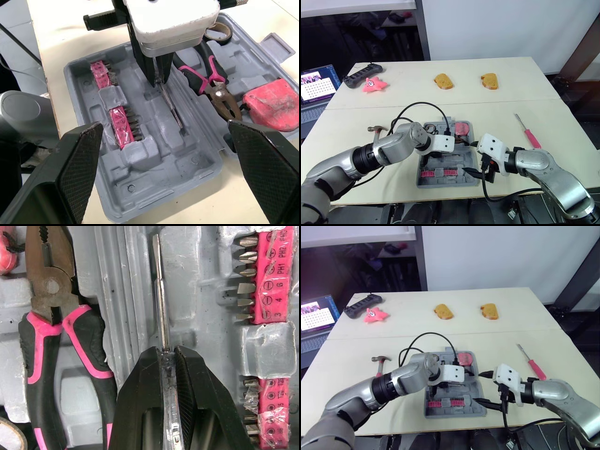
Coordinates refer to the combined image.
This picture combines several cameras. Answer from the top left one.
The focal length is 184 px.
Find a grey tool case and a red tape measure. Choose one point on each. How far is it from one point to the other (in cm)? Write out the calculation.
Grey tool case: at (158, 187), depth ~ 17.3 cm
Red tape measure: at (273, 102), depth ~ 19.1 cm
Difference in the image plane ~ 14.7 cm
Depth difference = 19.1 - 17.3 = 1.8 cm
Distance = sqrt(difference in the image plane**2 + depth difference**2) = sqrt(14.7**2 + 1.8**2) = 14.8 cm
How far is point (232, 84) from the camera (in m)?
0.215
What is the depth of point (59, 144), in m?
0.071
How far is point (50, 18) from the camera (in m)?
0.370
